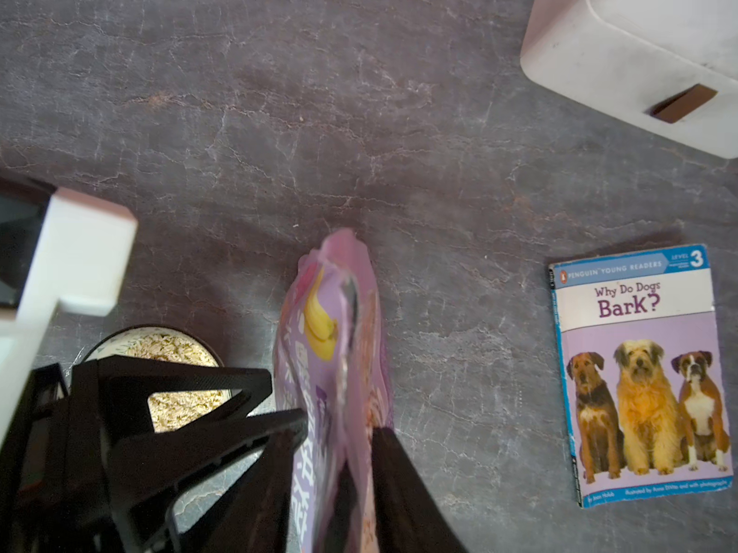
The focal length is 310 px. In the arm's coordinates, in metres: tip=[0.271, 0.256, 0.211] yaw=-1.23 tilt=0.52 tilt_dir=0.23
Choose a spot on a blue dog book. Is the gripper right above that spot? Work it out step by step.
Blue dog book: pixel (638, 373)
Going straight down, the gripper lands at: (316, 340)
Error right in the picture ≈ 0.324 m
Error up in the picture ≈ -0.032 m
Picture right, in the arm's axes = (cos(yaw), sin(yaw)) = (cos(-1.23), sin(-1.23)) = (0.334, -0.942)
Picture up, in the arm's axes = (-sin(yaw), cos(yaw)) = (0.942, 0.334)
Move = error right × picture right + error up × picture up = 0.324 × (0.334, -0.942) + (-0.032) × (0.942, 0.334) = (0.078, -0.316) m
Target = tip + move = (0.271, 0.256) + (0.078, -0.316) = (0.349, -0.060) m
Distance to move = √(0.078² + (-0.316)²) = 0.325 m
Lined up (within 0.02 m)? 0.325 ≥ 0.02, so no
